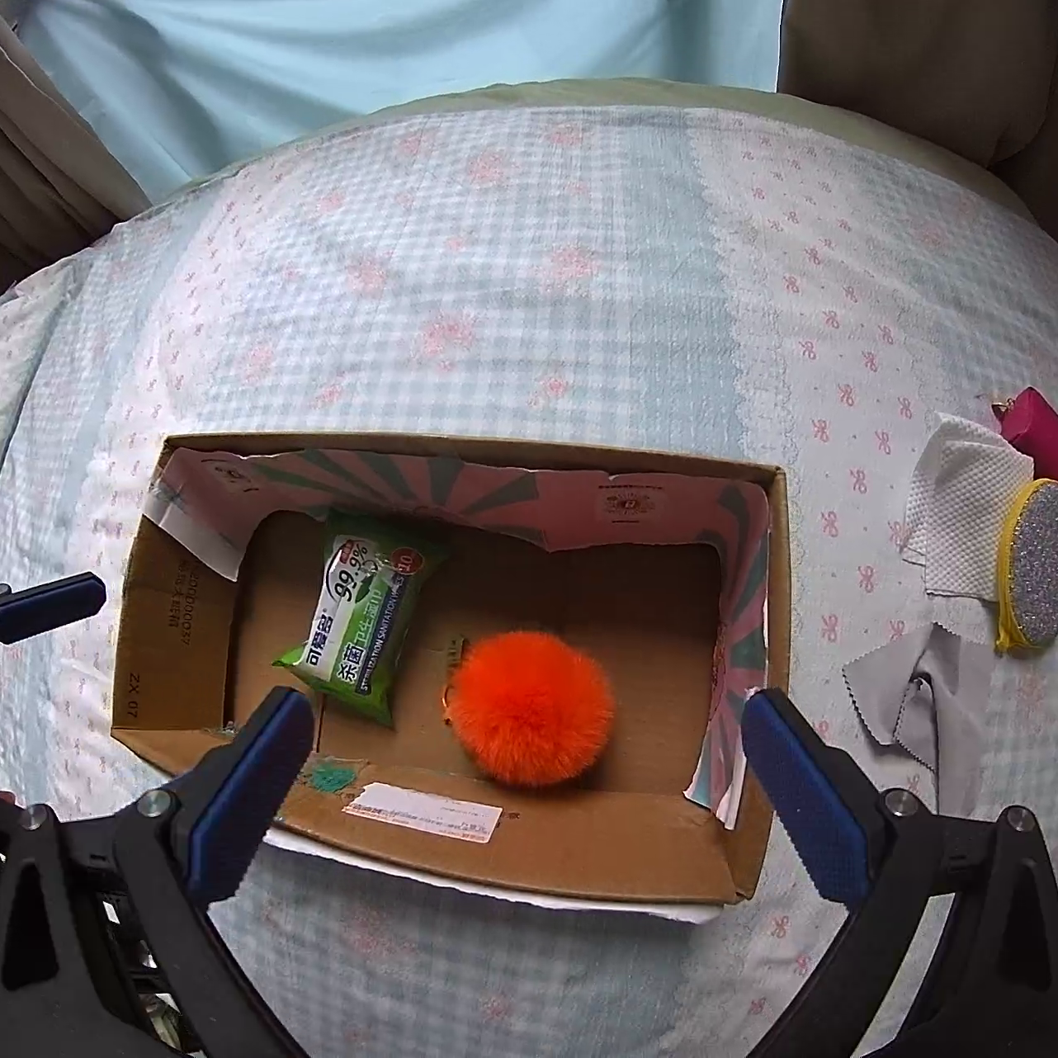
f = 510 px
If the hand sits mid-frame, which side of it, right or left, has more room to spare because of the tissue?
left
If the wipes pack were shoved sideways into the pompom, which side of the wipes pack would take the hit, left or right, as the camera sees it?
right
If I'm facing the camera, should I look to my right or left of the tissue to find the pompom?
right
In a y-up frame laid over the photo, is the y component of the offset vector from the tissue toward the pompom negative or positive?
negative
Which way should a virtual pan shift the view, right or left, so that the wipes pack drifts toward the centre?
left
